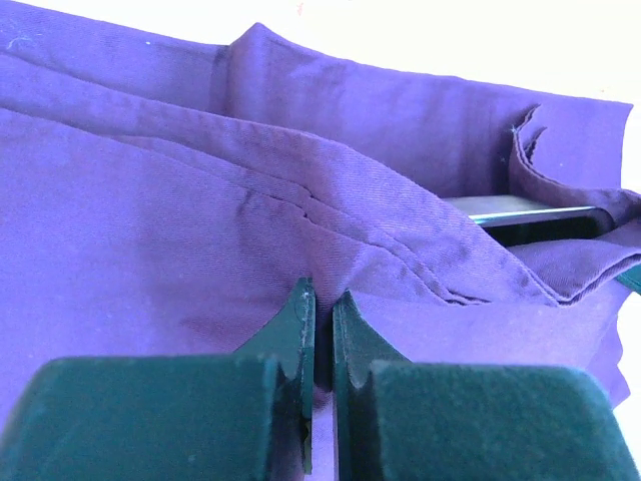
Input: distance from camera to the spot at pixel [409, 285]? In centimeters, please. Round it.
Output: 14
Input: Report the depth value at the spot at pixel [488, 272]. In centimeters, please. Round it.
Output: 14
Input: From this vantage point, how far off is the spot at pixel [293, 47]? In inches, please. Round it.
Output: 9
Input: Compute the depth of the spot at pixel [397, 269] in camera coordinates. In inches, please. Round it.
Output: 5
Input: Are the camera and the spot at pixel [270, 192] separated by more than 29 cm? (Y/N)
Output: N
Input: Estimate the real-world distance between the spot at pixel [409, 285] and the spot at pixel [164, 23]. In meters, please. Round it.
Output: 0.18
